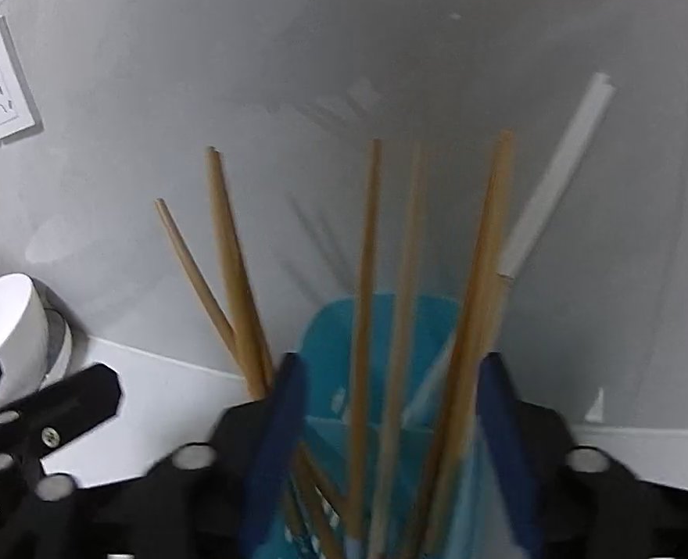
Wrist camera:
Q: From pixel (137,468), how far is pixel (621,206), in centimetres? Digits only.
A: 37.1
Q: Calculate the distance from pixel (511,298) to pixel (206,421). Report lengths in centimetres. Digits only.
A: 25.6
Q: Please report the distance between the lens and pixel (102,116). Report lengths in centimetres. Digits only.
A: 25.5
Q: Pixel (621,206) closer than 10cm to the lens? (yes/no)
A: no
Q: How far is pixel (269,554) from pixel (170,478), in centimetres? Digits only.
A: 12.4
